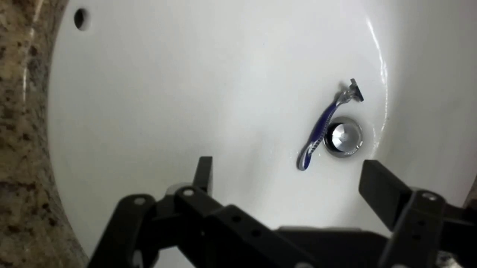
What's the minimum gripper opening that fits around the drain at <343, 137>?
4.9 cm

